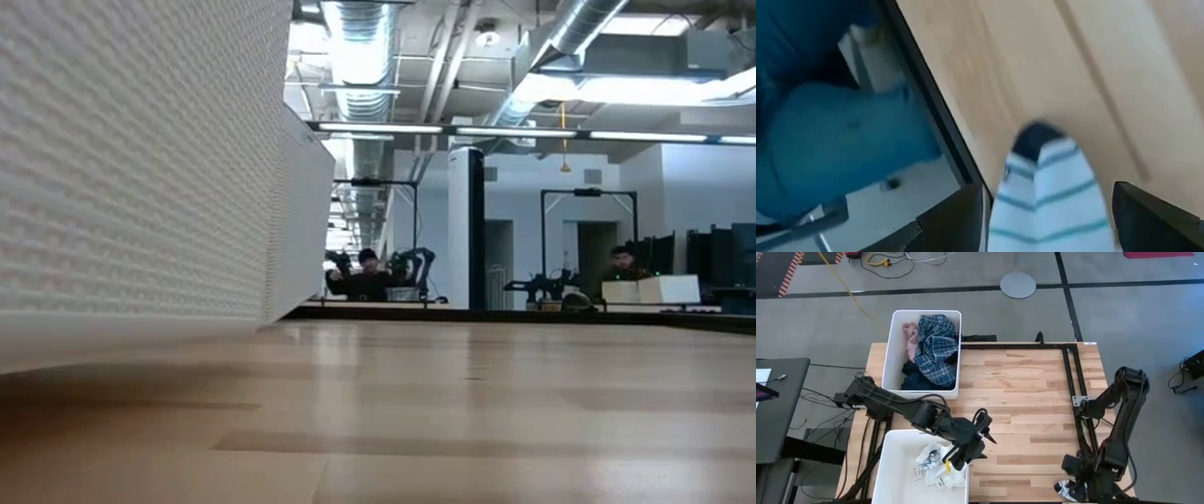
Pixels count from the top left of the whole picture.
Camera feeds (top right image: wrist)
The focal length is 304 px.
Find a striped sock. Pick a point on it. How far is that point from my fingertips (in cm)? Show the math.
Where the fingertips would meet: at (1049, 196), depth: about 10.9 cm
Striped sock: at (1053, 219), depth: about 16.4 cm
Ahead = object depth - fingertip depth = 16.4 - 10.9 = 5.5 cm
Right of the fingertips: about 0.8 cm
Down from the fingertips: about 2.2 cm
Straight-line distance = sqrt(ahead^2 + right^2 + down^2) = sqrt(5.5^2 + 0.8^2 + 2.2^2) = 6.0 cm
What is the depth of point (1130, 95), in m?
0.18
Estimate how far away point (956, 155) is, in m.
0.23
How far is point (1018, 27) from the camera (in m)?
0.19
